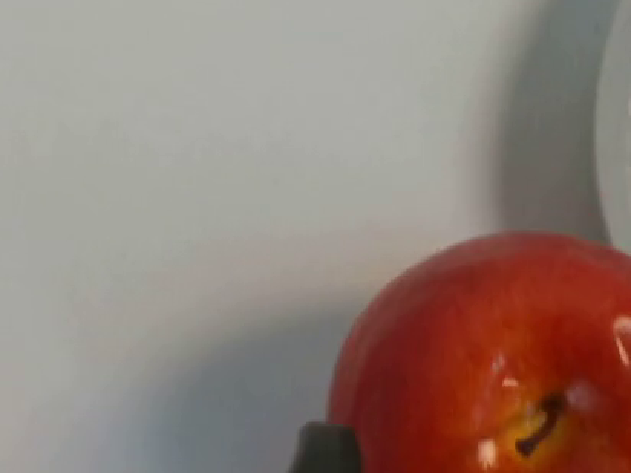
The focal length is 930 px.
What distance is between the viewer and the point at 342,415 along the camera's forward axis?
0.165 meters

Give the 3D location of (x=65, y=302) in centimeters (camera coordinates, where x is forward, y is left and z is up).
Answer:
(24.1, 6.6, -1.7)

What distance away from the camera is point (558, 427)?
154 mm

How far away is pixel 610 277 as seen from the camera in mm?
161

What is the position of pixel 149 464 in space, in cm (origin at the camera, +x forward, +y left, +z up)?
(23.1, 4.2, -5.8)

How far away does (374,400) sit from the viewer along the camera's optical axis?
159mm

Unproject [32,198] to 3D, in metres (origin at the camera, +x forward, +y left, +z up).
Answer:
(0.248, 0.075, 0.010)

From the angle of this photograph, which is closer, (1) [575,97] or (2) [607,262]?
(2) [607,262]

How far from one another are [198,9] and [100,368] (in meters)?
0.101

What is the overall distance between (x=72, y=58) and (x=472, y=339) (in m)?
0.153

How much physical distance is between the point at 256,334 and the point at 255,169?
44 millimetres

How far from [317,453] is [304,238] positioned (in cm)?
14.6

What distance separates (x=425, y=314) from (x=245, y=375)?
3.41 inches

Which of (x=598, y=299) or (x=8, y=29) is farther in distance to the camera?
(x=8, y=29)

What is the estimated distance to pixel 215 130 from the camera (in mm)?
251

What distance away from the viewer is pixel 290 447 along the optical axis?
231 mm

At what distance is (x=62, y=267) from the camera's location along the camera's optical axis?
244 millimetres

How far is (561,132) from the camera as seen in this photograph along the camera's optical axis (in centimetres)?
24.5

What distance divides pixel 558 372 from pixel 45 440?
138 millimetres

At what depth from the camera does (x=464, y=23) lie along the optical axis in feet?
0.837

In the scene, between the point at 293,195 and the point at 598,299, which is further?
the point at 293,195
